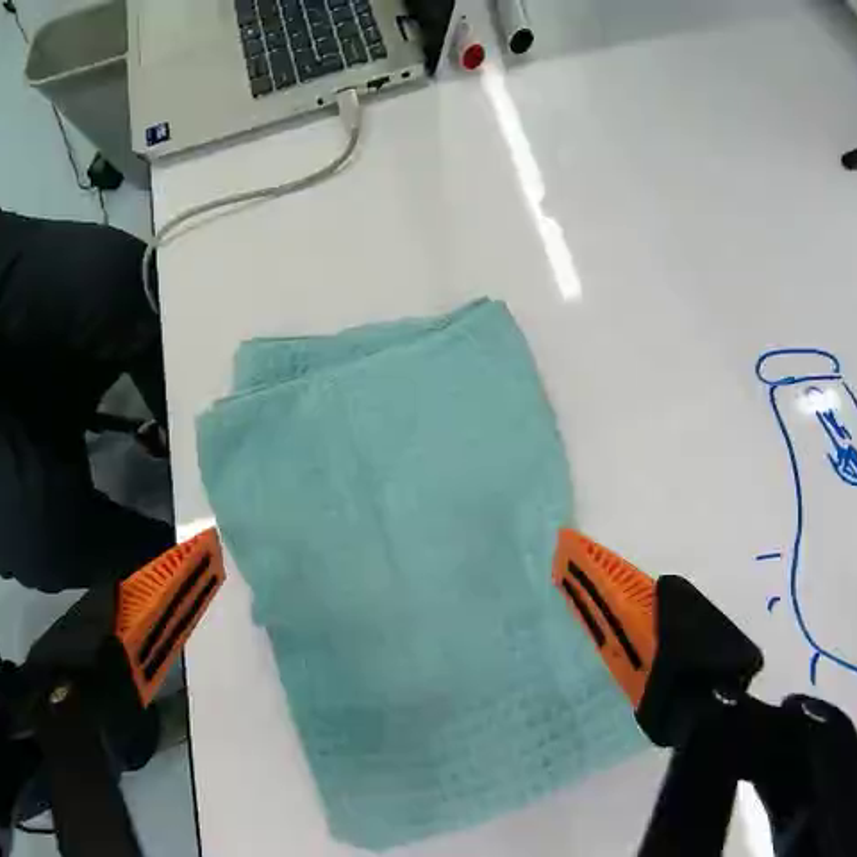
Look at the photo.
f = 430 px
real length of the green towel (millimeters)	245
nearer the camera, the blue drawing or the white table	blue drawing
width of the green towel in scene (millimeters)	167
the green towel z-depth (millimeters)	209
